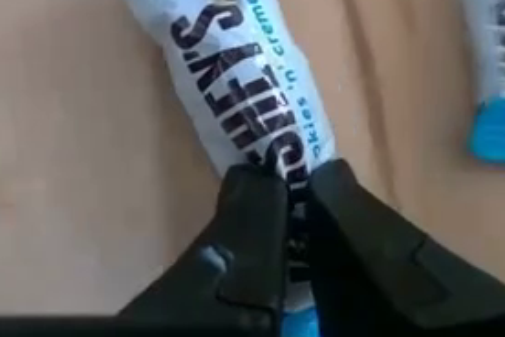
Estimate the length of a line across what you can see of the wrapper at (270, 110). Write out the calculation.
True span ~ 2.2 cm
Opposite edges: (203, 142), (315, 89)
Span in pixels = sqrt((315 - 203)**2 + (142 - 89)**2) = 124 px
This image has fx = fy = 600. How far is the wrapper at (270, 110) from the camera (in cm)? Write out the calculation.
Depth = focal length * true span / span in pixels = 600 * 2.2 / 124 = 10.6 cm
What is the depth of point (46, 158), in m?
0.118
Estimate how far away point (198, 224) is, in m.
0.116
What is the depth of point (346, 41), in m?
0.131
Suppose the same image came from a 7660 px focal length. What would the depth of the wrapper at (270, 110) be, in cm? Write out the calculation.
Depth = focal length * true span / span in pixels = 7660 * 2.2 / 124 = 135.9 cm
